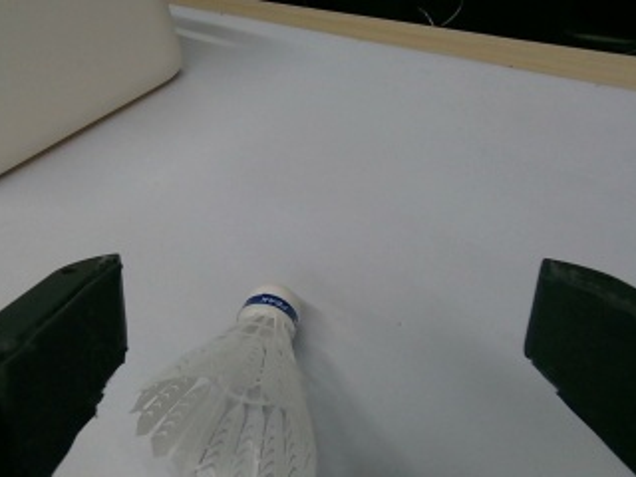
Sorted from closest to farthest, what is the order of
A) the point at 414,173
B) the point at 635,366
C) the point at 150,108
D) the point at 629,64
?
the point at 635,366 < the point at 414,173 < the point at 629,64 < the point at 150,108

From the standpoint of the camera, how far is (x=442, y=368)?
0.179m

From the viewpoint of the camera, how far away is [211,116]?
341mm

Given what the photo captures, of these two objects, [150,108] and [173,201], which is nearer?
[173,201]

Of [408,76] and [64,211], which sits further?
[408,76]

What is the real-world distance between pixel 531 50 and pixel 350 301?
274 mm

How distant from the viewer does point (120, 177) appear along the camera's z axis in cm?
29.8

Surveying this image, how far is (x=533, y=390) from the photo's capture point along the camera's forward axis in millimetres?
169

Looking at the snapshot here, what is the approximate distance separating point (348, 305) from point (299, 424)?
61 millimetres

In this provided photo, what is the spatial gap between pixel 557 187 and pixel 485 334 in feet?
0.345

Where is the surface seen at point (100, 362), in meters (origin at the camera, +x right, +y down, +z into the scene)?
(-0.040, 0.023, 0.076)

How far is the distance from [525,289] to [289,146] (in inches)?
6.81

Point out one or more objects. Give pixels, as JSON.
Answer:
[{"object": "white feathered shuttlecock", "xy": [245, 396]}]

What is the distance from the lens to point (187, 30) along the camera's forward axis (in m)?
0.475

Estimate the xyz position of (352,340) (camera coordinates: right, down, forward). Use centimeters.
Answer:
(1.5, 4.5, 19.2)

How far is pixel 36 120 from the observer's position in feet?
1.011

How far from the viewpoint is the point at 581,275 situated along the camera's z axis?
83 millimetres

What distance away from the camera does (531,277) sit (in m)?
0.204
